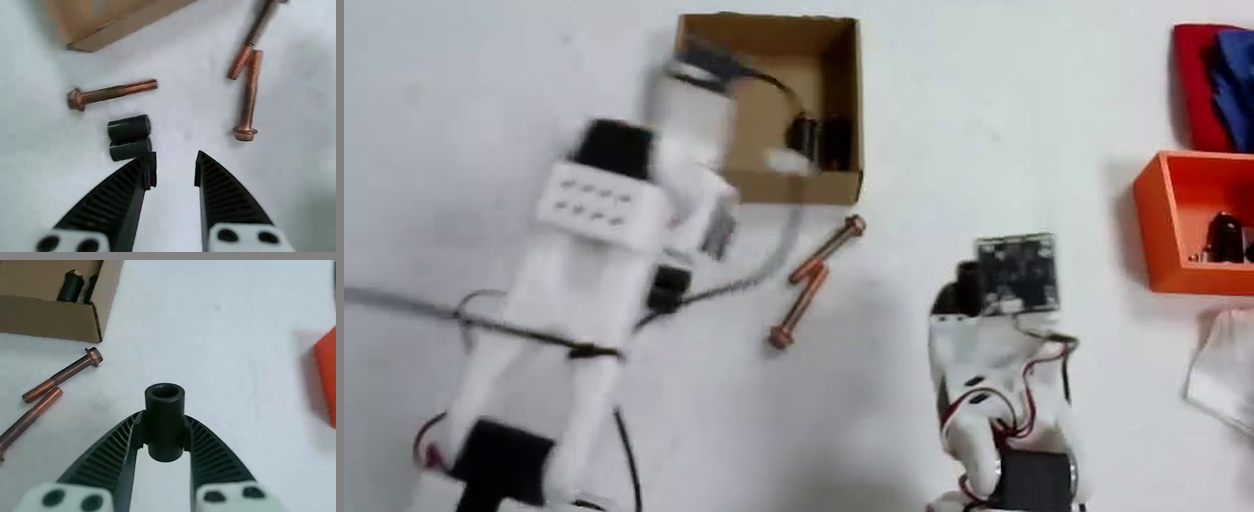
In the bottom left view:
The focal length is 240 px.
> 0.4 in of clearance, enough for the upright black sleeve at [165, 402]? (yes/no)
No.
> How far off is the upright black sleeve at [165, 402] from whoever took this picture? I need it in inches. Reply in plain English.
Roughly 4.6 in.
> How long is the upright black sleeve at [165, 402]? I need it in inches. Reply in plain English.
1.7 in, roughly.
